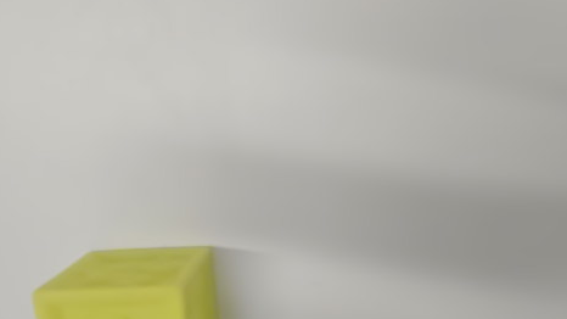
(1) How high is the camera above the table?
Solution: about 25.8 centimeters
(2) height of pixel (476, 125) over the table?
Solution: about 0.0 centimeters
